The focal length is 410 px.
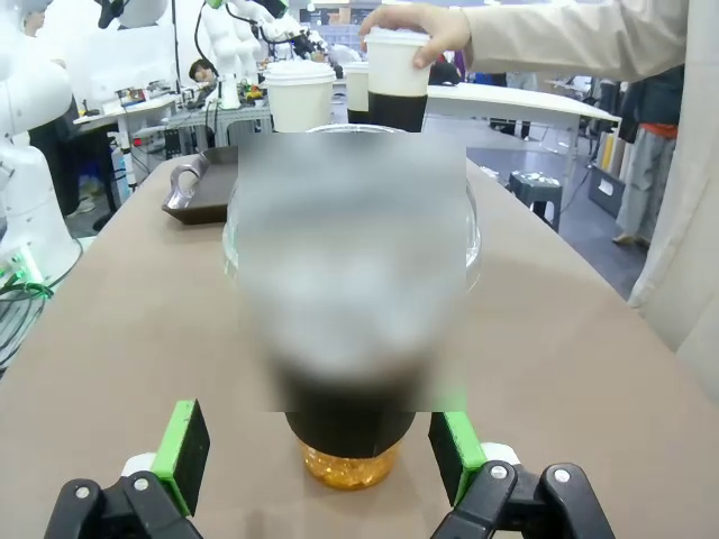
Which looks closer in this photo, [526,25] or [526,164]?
[526,25]

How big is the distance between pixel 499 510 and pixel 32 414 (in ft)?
1.055

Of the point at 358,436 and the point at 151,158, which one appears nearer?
the point at 358,436

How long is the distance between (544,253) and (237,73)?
2.416 metres

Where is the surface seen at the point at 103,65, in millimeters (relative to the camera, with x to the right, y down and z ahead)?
(-1390, -1156, 1678)

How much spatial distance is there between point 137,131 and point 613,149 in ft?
11.038

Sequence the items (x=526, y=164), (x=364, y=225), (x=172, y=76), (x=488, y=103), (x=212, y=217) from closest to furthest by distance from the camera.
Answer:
(x=364, y=225), (x=212, y=217), (x=488, y=103), (x=172, y=76), (x=526, y=164)

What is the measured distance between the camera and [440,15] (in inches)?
15.30

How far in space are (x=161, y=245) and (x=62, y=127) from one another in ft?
8.032

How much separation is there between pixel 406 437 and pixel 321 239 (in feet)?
0.538

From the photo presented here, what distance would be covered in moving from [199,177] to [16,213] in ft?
1.178

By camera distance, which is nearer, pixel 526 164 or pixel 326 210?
pixel 326 210

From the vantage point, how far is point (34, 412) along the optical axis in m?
0.225

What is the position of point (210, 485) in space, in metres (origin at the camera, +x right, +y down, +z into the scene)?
(-0.085, 0.118, 0.201)

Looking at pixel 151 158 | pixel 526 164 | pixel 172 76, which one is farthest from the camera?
pixel 526 164

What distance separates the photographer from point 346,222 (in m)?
0.117

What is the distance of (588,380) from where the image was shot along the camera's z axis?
26.6 cm

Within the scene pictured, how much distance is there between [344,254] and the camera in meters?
0.117

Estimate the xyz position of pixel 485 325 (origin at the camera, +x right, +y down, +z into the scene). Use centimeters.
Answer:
(10.4, 3.8, 32.4)

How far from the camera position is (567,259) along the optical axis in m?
0.413

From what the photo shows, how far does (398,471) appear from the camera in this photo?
0.214m

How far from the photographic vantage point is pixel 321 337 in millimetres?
128

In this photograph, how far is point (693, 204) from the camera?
282 millimetres
